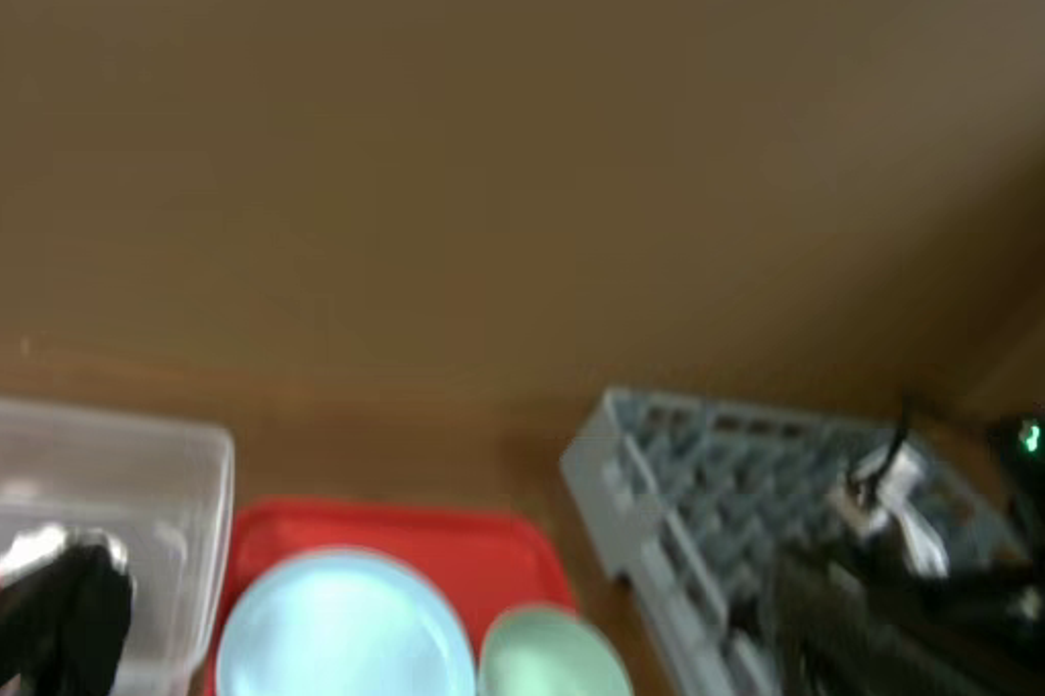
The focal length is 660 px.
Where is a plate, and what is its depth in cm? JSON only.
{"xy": [343, 635], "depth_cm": 49.9}
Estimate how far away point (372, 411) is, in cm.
71.5
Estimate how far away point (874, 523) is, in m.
0.39
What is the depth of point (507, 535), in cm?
62.7
